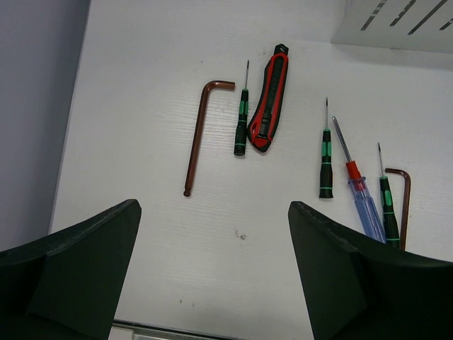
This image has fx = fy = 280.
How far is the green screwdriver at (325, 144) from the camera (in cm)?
41.0
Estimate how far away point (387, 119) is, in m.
0.393
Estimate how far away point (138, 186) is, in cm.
40.7
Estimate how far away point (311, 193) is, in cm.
38.9
